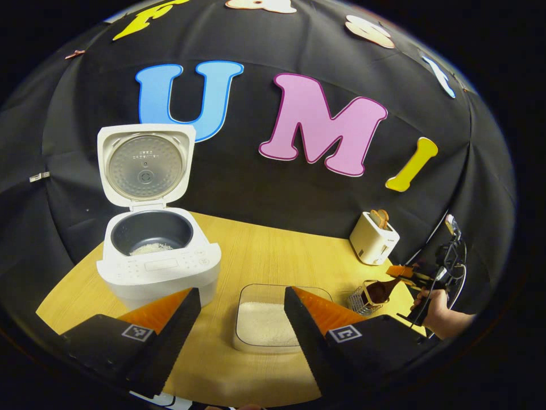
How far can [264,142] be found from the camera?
49.9cm

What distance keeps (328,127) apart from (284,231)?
0.485m

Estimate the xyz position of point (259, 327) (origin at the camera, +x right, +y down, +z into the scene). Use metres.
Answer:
(-0.016, 0.302, 0.313)

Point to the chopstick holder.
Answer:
(360, 299)

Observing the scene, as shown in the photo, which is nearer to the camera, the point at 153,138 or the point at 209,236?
the point at 153,138

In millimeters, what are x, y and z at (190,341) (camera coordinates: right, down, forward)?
(-152, 319, 242)

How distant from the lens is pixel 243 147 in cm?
50.7

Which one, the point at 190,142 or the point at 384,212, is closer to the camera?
the point at 190,142

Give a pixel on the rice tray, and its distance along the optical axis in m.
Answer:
[267, 324], 0.325 m

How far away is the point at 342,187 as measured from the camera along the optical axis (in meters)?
0.606

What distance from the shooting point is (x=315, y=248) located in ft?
2.266

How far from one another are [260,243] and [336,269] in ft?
1.001

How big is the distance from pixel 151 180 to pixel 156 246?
0.216 meters

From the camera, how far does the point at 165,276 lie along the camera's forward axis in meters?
0.216

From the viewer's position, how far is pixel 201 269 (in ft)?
0.836

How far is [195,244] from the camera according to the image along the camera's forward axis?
35.6cm

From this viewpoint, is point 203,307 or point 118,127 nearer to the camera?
point 118,127

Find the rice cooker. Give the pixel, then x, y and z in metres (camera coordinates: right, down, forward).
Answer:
(158, 265), at (-0.175, 0.107, 0.229)

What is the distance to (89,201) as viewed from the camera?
489mm

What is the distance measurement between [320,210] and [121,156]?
66.2cm
